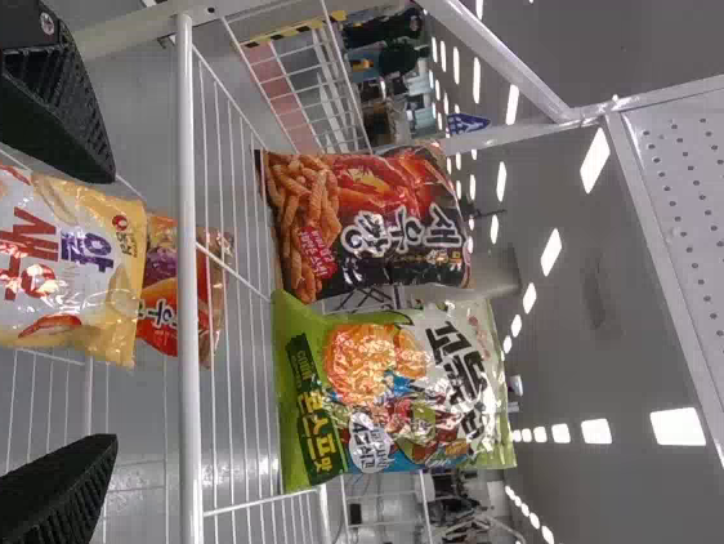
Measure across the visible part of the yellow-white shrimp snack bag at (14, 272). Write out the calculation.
Actual span ~ 16.1 cm
Edges: (6, 346), (26, 169)
Span in the image = sqrt((26 - 6)**2 + (346 - 169)**2) = 178 px
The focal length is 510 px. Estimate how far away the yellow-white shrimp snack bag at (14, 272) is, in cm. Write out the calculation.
Distance = focal length * actual span / span in the image = 510 * 16.1 / 178 = 46.1 cm
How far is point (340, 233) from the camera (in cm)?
47.1
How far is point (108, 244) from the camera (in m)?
0.501
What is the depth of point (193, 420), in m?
0.278
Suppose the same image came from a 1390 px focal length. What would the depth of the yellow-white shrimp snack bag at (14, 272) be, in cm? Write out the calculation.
Distance = focal length * actual span / span in the image = 1390 * 16.1 / 178 = 125.7 cm
